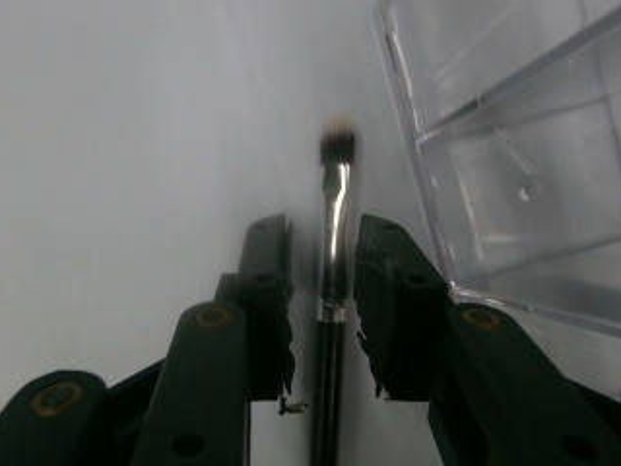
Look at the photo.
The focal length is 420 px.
organizer (x, y)	<550, 175>
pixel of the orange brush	Not in view.
the spot at <154, 340> depth from viewpoint (metres)	0.110
brush (x, y)	<336, 224>
